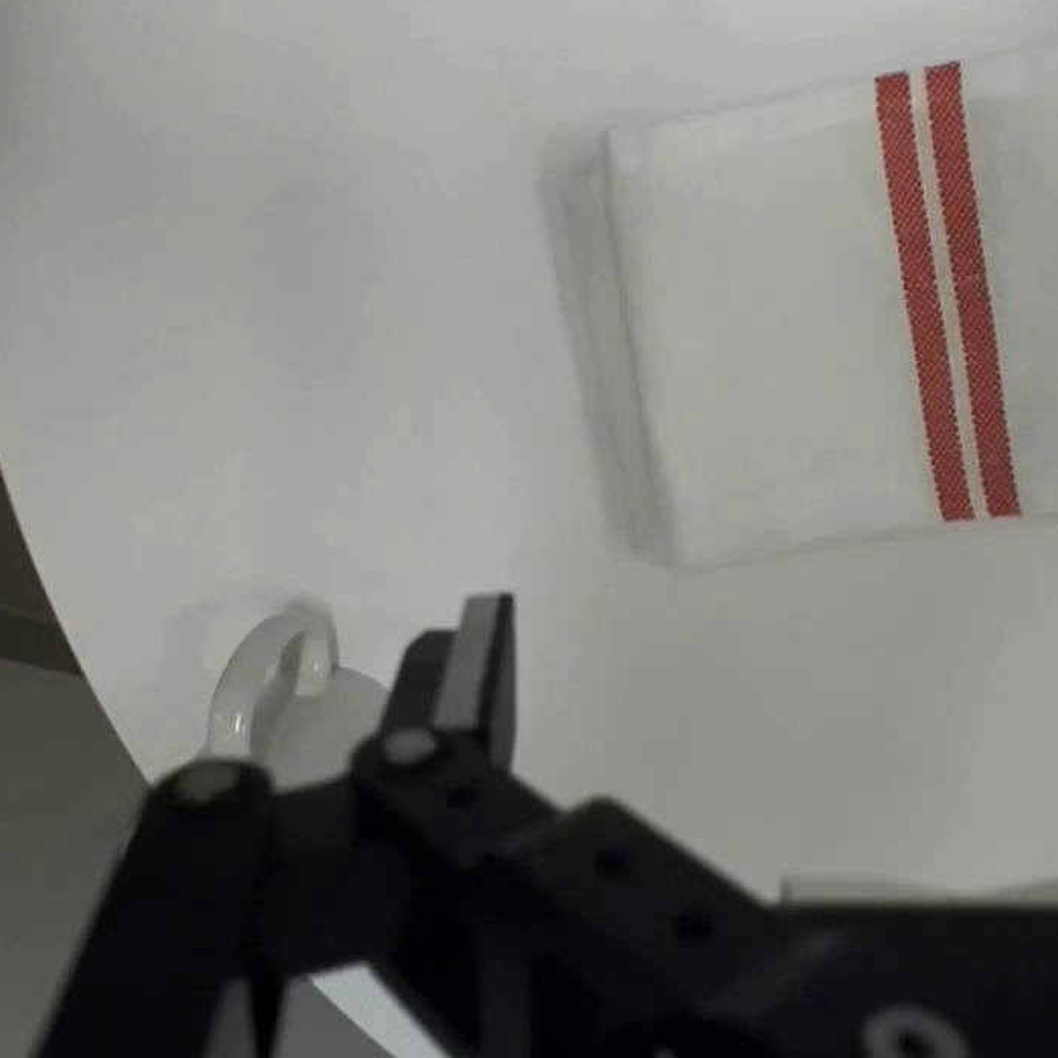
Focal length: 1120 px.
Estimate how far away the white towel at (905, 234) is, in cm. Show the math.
Physical size ≈ 14.4 cm
Edges: (883, 76), (947, 521)
Size in the image = √((947 − 883)² + (521 − 76)²) = 450 px
Distance from the camera = focal length × physical size / size in the image = 1120 × 14.4 / 450 = 35.8 cm
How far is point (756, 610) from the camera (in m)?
0.422
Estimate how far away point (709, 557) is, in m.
0.399
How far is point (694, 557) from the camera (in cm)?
39.9
